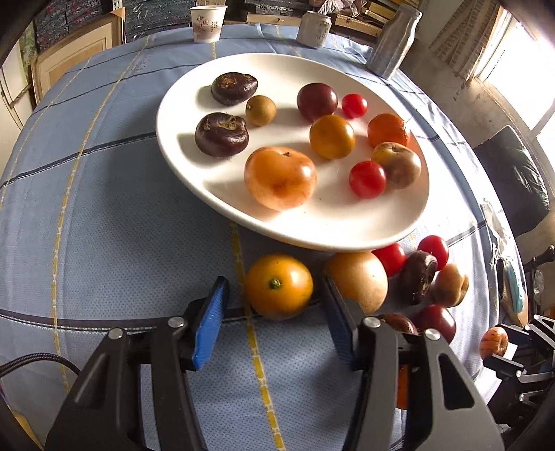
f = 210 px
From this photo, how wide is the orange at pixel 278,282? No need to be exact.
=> 3 centimeters.
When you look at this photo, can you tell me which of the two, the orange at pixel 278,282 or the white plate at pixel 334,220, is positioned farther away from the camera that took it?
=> The white plate.
